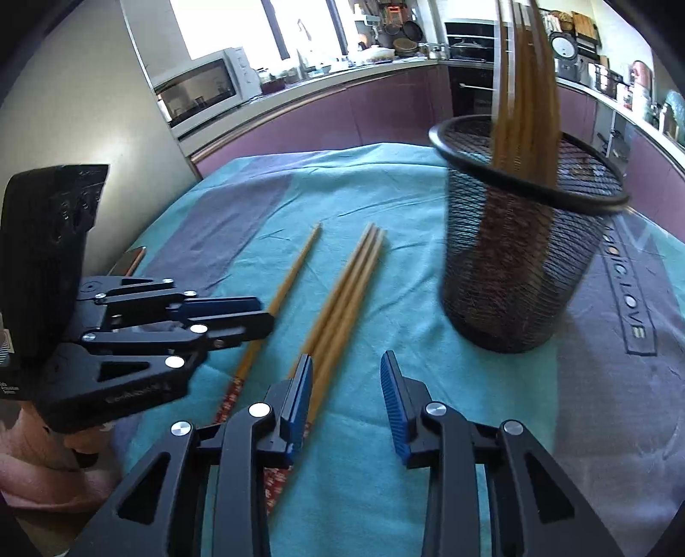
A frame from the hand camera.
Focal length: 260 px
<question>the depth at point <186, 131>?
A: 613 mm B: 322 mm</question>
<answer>A: 613 mm</answer>
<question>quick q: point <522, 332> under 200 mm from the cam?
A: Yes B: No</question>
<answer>A: Yes</answer>
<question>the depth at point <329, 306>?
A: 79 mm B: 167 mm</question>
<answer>B: 167 mm</answer>
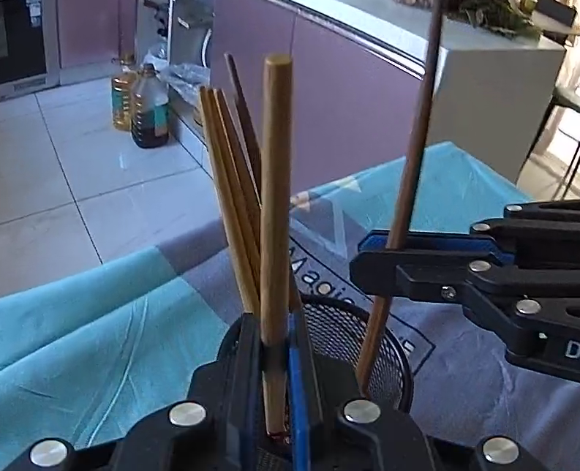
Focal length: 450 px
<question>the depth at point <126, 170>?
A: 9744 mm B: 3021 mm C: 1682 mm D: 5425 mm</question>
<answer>C: 1682 mm</answer>
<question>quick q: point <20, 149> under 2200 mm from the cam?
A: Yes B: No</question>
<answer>A: Yes</answer>
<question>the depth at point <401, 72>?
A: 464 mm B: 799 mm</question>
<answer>B: 799 mm</answer>
